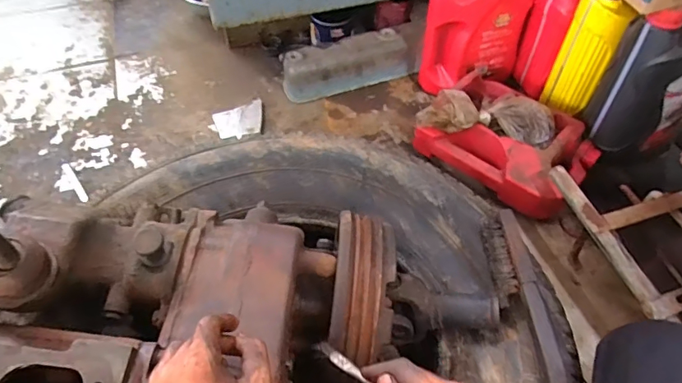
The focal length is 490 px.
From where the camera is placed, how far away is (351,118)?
3.357ft

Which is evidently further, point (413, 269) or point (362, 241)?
point (413, 269)

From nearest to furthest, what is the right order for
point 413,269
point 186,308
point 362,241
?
point 186,308 → point 362,241 → point 413,269

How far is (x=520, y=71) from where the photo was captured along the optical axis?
105.1cm

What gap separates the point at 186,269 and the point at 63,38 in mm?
976

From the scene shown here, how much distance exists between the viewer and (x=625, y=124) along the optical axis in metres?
0.840

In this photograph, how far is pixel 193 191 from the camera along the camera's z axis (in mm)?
684

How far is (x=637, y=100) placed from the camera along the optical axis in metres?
0.800

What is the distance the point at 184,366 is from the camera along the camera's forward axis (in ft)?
1.137

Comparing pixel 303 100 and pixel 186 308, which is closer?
pixel 186 308

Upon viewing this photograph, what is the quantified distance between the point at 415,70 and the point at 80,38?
0.815 metres

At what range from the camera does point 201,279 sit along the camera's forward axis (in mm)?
489

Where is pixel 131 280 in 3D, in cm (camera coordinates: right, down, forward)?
(-20.9, 8.9, 48.7)

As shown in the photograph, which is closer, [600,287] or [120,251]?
[120,251]

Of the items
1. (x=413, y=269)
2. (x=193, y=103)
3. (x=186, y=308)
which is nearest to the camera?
(x=186, y=308)

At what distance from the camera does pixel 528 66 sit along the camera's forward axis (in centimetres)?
102.7

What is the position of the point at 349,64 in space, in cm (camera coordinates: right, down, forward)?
(1.8, -26.9, 102.8)

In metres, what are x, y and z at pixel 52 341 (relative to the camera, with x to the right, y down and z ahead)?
(-0.260, 0.135, 0.439)

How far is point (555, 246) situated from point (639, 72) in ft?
1.009

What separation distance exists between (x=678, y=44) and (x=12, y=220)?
87.4cm

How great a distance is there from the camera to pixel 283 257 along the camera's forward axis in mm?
510

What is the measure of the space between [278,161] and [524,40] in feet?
2.042

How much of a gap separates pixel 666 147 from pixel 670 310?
33.4cm
